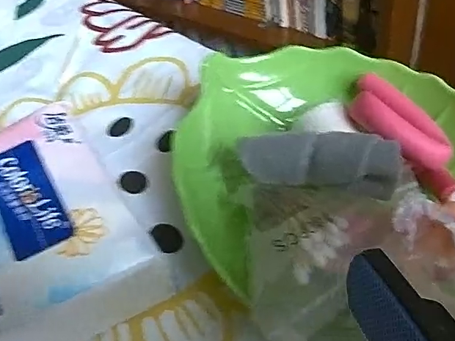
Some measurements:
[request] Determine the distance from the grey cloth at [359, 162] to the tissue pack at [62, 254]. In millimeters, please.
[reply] About 136 mm.
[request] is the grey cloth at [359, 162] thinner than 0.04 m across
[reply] Yes.
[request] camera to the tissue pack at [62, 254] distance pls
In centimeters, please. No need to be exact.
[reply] About 18 cm.
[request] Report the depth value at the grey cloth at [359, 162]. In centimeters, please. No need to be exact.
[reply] About 19 cm.
